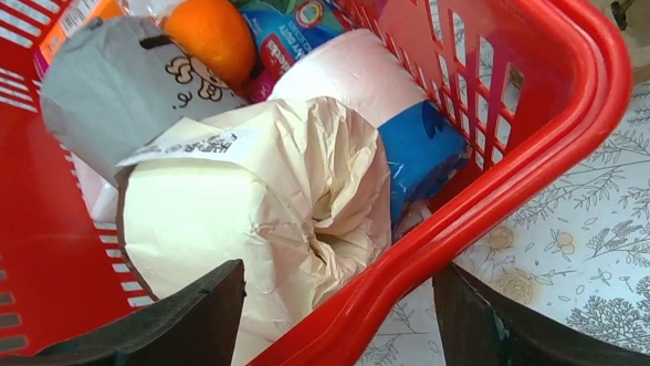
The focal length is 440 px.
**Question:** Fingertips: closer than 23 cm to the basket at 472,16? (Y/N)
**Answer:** Y.

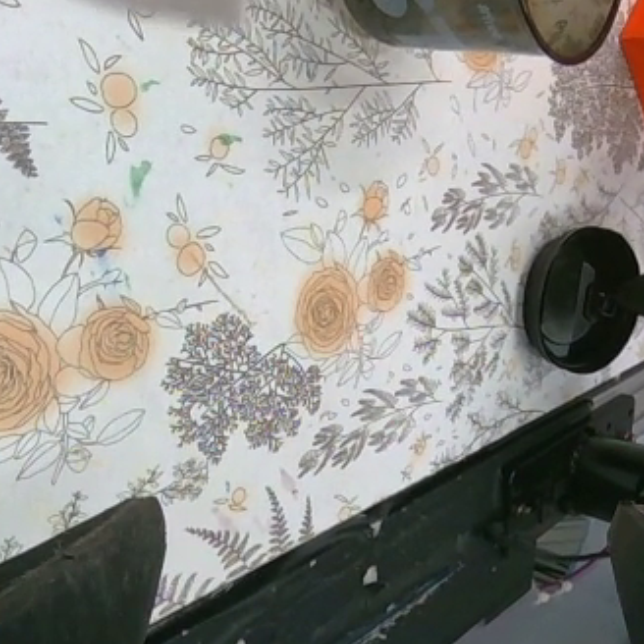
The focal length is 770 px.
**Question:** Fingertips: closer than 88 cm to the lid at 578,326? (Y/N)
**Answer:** Y.

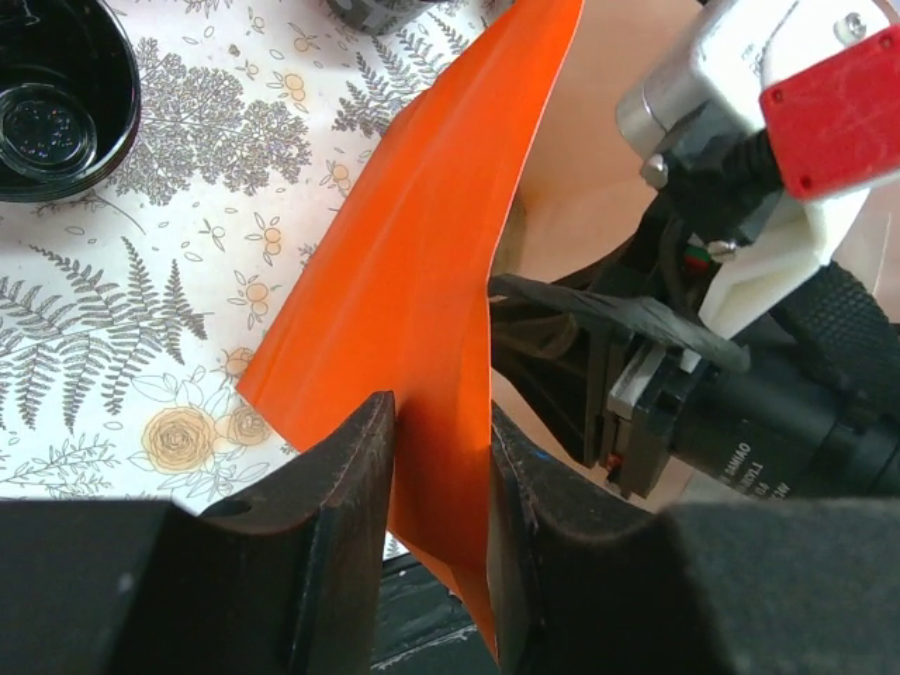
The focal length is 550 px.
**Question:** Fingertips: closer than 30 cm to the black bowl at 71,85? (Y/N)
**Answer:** Y.

